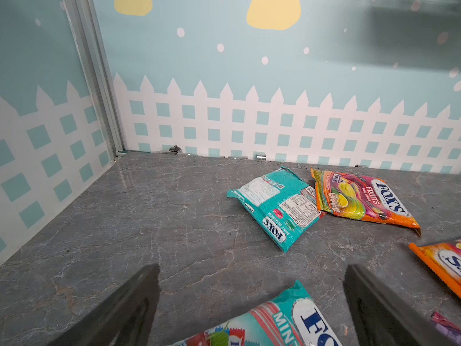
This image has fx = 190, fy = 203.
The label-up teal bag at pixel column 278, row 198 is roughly 4.7in across.
